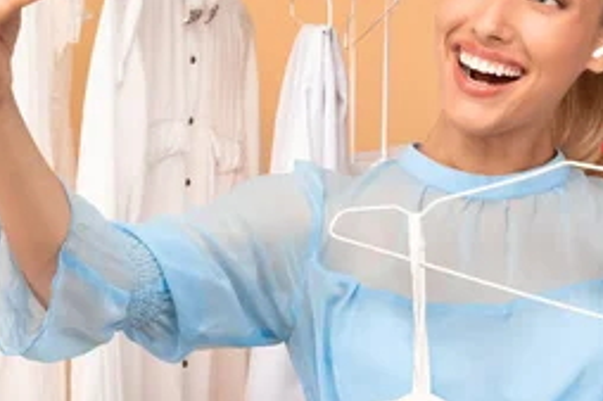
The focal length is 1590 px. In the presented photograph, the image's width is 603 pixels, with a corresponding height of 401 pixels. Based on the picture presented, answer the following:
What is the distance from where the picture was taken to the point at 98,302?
1.52 metres

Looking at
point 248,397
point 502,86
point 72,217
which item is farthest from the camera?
point 248,397

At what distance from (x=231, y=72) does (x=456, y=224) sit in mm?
827

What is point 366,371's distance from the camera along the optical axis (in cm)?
168

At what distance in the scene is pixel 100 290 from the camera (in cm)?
152

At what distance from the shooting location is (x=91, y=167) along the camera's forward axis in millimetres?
2232

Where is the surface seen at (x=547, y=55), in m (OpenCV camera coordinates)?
(0.27, -0.16, 1.74)

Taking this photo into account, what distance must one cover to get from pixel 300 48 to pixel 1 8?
1103 mm

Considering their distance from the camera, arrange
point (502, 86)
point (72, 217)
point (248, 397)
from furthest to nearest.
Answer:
1. point (248, 397)
2. point (502, 86)
3. point (72, 217)

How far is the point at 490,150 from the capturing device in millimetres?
1825

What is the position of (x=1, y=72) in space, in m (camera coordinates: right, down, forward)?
(-0.25, -0.11, 1.33)

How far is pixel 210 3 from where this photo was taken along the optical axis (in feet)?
7.90

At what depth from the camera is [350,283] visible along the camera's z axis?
172 centimetres

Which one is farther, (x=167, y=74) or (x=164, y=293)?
(x=167, y=74)

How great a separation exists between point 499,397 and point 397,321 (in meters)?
0.13

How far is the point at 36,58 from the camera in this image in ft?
7.28

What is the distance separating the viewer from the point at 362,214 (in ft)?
5.86

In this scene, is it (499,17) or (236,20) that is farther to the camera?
(236,20)

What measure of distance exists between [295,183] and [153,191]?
2.18 feet

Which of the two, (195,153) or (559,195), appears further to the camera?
(195,153)

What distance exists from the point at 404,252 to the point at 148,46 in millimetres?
765

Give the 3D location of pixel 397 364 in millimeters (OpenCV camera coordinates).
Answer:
(100, 171, 1663)

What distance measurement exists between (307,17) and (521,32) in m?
1.52
